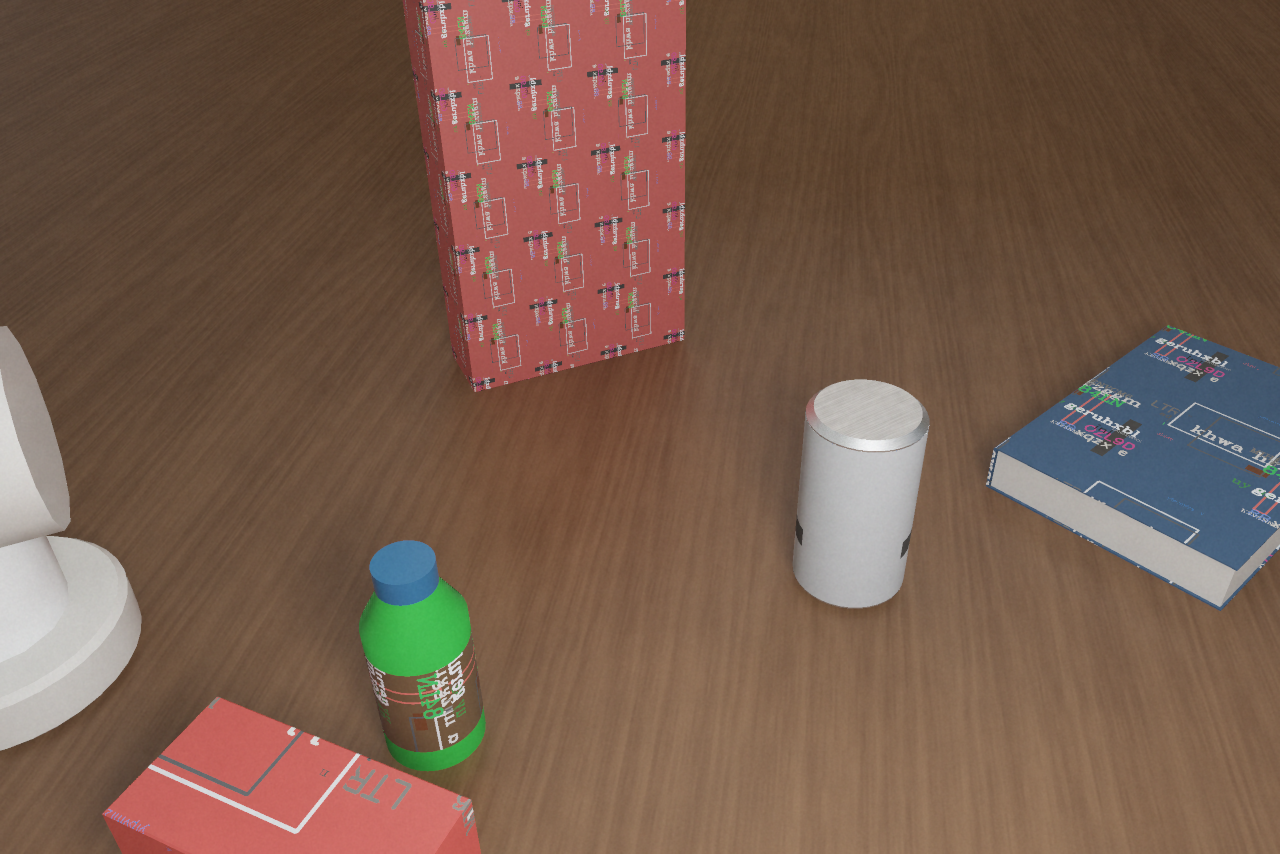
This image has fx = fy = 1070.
(1) So how far away from us is the can at (858, 491) in this picture (centimeters)? Reply in plain English.
Solution: The z-distance from the camera to the can at (858, 491) is 57.1 centimeters.
(2) How far away does the bottle at (421, 660) sit from the point where this was shot (centimeters)? Reply in plain English.
Solution: Along the camera's viewing axis, the bottle at (421, 660) is 49.5 centimeters out.
(3) Check whether the book at (1161, 463) lies at a greater depth than the surface at (130, 174). Answer yes or no.
Solution: no
(4) Could you estimate how far the surface at (56, 475) is from the camera (centimeters)? Reply in plain English.
Solution: The surface at (56, 475) has a depth from the camera of 56.2 centimeters.
